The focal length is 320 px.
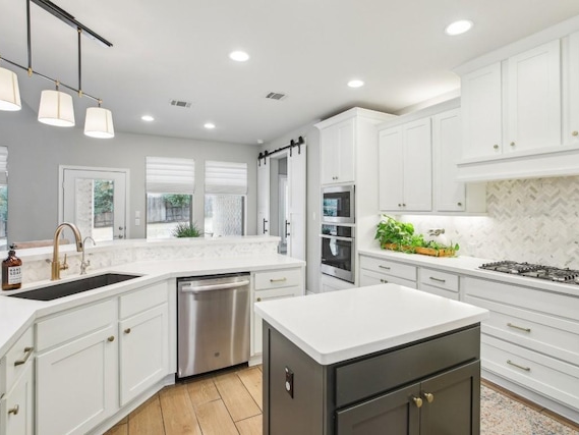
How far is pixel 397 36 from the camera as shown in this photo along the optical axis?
2.37m

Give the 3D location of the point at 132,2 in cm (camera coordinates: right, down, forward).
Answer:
(-99, -135, 203)

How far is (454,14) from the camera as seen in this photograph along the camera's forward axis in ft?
6.83

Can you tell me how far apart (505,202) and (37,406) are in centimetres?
373

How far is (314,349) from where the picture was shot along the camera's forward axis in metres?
1.04

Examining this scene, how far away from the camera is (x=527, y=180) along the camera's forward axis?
2.77 metres

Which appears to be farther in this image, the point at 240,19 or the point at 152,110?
the point at 152,110

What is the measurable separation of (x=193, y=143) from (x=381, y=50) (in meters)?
4.34

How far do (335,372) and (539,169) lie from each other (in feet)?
7.44

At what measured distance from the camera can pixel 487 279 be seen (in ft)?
8.07

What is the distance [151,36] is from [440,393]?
2.89 m

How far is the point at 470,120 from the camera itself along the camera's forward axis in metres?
2.72

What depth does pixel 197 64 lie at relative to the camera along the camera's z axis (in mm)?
2904

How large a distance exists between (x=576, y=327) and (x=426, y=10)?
2248 millimetres

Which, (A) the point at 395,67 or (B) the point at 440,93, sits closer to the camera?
(A) the point at 395,67

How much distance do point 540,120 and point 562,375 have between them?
5.78 ft

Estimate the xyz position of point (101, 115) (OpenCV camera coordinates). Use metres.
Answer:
(-1.30, -0.71, 2.24)

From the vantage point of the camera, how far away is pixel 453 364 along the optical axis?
4.31 feet

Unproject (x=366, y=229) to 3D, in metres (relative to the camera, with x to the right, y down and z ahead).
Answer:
(0.94, 0.15, 3.83)

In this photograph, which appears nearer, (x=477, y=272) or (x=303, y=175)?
(x=477, y=272)

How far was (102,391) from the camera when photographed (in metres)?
1.99

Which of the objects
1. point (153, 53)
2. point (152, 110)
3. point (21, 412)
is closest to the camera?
point (21, 412)

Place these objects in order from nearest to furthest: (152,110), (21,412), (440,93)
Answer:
(21,412) < (440,93) < (152,110)
